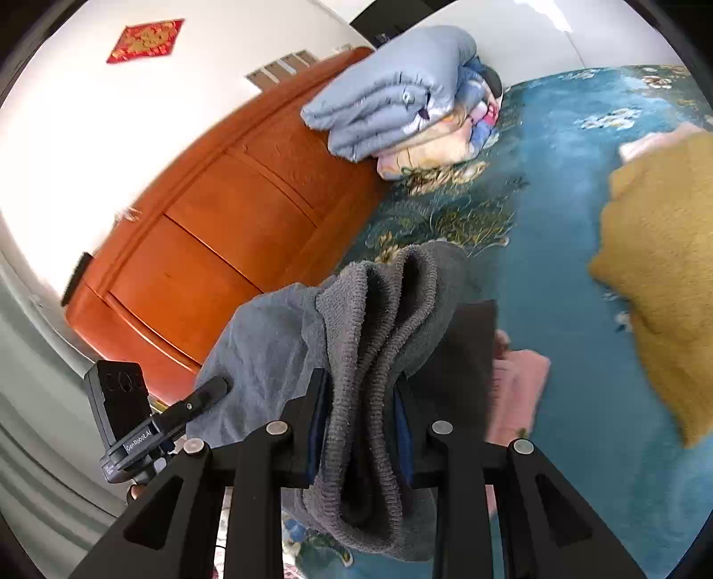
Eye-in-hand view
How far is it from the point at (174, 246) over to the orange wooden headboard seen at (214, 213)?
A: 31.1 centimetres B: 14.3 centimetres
B
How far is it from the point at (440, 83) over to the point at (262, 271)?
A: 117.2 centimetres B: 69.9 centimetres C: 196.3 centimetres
B
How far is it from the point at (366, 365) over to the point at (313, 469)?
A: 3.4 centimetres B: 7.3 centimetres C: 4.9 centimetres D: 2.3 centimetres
C
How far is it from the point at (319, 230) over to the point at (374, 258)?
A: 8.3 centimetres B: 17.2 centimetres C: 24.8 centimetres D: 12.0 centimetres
C
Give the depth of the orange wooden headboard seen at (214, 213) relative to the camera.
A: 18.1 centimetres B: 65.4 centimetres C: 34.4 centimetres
B
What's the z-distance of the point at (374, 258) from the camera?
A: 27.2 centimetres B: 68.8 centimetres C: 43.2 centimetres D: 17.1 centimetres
B
